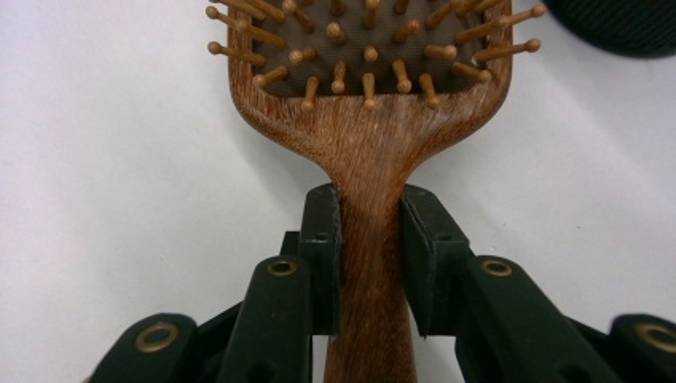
1. From this vantage point, how far off is the surface at (x=303, y=123), in metres?
0.084
2. In this picture, how far from the camera is the surface at (x=590, y=350), in metres?
0.046
3. What's the spatial distance between the brush handle at (x=370, y=240) and the surface at (x=303, y=123), in metres?
0.032
4. What's the camera depth reading for the brush handle at (x=370, y=240), in metres?
0.080
5. Distance of the surface at (x=412, y=153) from the lens, in metres?
0.082
6. How far is the surface at (x=590, y=350) to the surface at (x=579, y=128), in metres?
0.119
